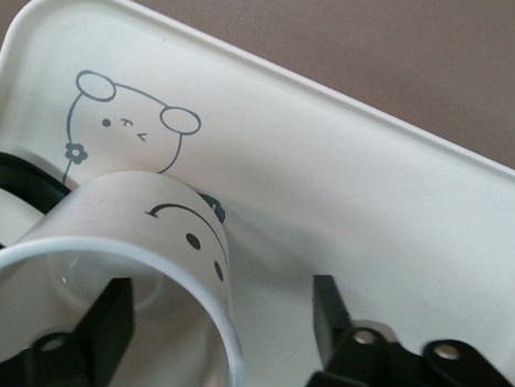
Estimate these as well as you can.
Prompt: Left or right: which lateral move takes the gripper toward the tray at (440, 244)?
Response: Right.

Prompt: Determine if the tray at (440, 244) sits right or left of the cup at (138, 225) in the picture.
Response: Right.

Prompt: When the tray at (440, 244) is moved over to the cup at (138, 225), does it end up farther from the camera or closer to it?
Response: Closer.

